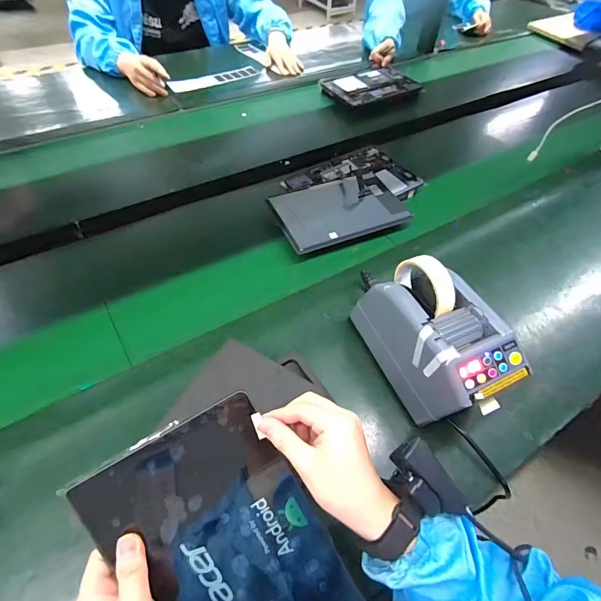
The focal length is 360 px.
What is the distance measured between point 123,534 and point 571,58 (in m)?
1.89

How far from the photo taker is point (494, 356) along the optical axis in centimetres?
40.3

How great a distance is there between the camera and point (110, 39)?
1037 millimetres

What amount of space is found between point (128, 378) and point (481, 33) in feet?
5.47

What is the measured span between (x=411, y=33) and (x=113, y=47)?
0.95m

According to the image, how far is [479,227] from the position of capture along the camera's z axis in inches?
27.78

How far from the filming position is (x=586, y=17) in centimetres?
149.1

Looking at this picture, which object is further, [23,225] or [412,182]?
[23,225]

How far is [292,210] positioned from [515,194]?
50.5 cm

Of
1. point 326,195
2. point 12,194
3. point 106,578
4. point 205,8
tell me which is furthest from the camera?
point 205,8

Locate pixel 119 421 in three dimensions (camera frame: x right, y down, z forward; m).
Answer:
(-0.240, 0.162, 0.475)

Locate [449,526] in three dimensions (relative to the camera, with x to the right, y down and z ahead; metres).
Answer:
(0.131, 0.199, 0.300)

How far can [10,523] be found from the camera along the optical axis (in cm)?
38.6

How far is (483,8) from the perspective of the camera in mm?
1478

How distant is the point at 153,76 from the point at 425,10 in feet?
2.97

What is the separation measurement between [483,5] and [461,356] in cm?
172.9

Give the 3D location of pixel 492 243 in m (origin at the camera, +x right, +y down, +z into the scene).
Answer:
(0.361, -0.104, 0.668)

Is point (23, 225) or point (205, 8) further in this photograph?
point (205, 8)

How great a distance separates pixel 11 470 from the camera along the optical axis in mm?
416

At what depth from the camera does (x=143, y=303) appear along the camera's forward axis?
1.999ft

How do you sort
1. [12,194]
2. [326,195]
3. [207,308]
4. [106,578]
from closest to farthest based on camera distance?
[106,578]
[207,308]
[326,195]
[12,194]

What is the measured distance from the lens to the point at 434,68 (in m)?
1.29

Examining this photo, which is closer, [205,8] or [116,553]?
[116,553]
